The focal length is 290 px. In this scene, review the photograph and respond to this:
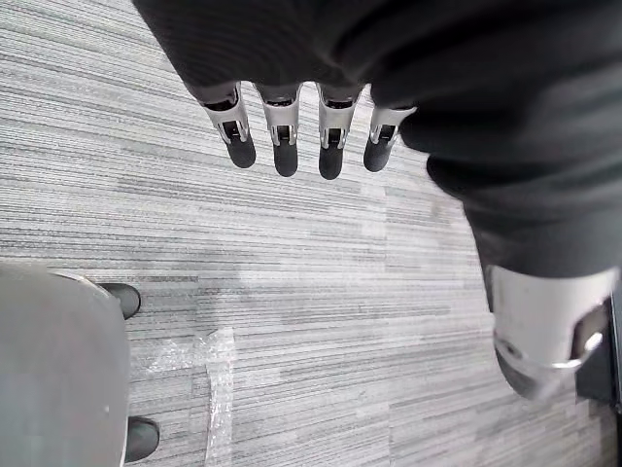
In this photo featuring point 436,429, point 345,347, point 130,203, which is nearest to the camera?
point 130,203

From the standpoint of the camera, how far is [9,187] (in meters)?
0.467

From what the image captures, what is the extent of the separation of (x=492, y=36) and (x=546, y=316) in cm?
8.7

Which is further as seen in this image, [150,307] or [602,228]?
[150,307]

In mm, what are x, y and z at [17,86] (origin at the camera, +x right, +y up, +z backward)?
(-508, 263, -484)

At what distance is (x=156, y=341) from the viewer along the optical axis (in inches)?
21.28

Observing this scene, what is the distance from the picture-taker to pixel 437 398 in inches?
32.01

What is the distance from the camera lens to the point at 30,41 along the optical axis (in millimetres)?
498

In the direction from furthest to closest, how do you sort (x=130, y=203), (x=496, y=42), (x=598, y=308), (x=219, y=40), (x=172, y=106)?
(x=172, y=106), (x=130, y=203), (x=598, y=308), (x=219, y=40), (x=496, y=42)

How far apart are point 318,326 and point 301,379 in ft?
0.389

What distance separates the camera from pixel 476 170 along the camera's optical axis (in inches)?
2.82

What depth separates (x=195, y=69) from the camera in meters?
0.081

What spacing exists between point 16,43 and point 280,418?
84.2 centimetres

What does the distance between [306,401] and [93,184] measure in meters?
0.595

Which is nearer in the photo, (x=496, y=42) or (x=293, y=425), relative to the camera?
(x=496, y=42)

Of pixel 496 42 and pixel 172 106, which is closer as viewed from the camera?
pixel 496 42

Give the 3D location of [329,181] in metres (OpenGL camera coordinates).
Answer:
(0.024, 0.154, -0.736)

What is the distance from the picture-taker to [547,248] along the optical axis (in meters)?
0.075

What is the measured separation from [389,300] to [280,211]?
14.47 inches

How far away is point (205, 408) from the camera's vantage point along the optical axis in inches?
22.16

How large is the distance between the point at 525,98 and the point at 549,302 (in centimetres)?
6.5

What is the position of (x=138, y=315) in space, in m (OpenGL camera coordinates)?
(-0.326, -0.130, -0.531)

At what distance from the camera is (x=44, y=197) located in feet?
1.596
